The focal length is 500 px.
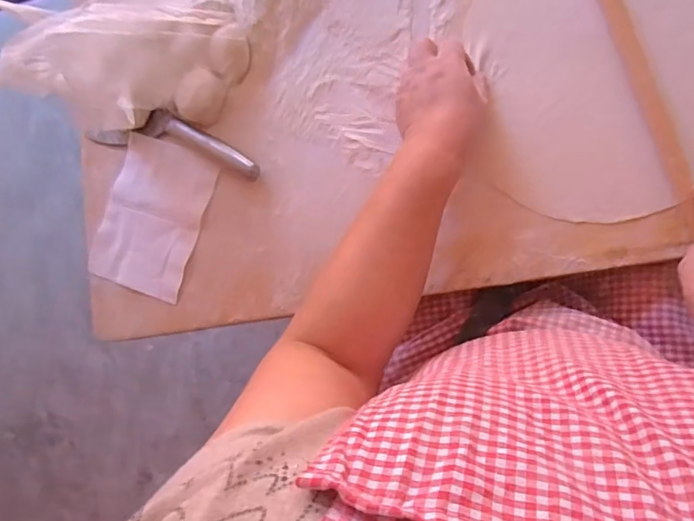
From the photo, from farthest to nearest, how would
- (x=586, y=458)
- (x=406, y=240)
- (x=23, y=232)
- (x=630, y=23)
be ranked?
(x=23, y=232)
(x=630, y=23)
(x=406, y=240)
(x=586, y=458)

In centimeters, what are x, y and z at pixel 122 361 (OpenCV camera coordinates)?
(-44.9, 20.9, 109.3)

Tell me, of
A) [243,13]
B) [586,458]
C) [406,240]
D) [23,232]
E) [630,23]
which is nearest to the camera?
[586,458]

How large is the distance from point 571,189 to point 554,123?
0.201ft

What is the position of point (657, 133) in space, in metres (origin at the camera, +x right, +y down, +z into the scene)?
(0.266, -0.108, 0.404)

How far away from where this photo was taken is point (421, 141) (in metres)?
0.39

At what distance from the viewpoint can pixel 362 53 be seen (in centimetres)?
49.2

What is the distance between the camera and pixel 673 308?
406 mm

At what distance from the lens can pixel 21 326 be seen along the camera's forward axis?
1.15 m

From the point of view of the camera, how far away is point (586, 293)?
47.4 centimetres

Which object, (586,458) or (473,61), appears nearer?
(586,458)

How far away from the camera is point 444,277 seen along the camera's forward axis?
455mm

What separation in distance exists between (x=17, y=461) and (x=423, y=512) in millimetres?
1259

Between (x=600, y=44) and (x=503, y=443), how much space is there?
14.63 inches

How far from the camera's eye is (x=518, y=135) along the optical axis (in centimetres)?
44.6

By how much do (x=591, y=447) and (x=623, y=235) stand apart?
254 millimetres

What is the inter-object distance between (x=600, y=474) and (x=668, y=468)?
0.105 ft

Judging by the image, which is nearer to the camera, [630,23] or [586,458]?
[586,458]

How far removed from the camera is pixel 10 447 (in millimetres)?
1154

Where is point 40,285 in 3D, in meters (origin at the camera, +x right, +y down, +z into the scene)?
(-0.642, 0.057, 1.174)

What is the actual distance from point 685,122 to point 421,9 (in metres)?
0.26

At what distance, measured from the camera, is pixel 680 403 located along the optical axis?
242mm

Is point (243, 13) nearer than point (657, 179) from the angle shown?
No
